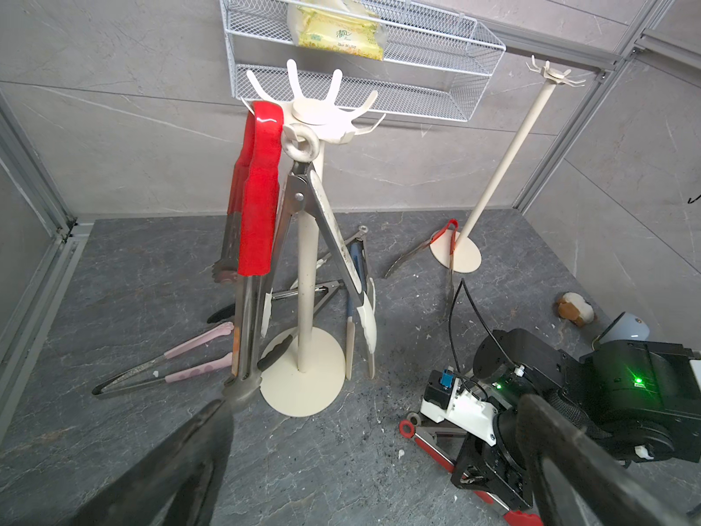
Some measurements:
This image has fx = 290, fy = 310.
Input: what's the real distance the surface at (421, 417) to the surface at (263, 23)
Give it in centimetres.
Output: Roughly 56.4 centimetres.
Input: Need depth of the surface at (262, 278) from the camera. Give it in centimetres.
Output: 24.7 centimetres from the camera.
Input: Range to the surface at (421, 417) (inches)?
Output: The surface at (421, 417) sits about 16.9 inches away.
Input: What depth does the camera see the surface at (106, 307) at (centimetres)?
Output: 51.4 centimetres.
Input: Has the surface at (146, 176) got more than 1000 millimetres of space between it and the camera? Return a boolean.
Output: false
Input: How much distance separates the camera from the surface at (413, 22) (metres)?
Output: Maybe 0.478 metres.
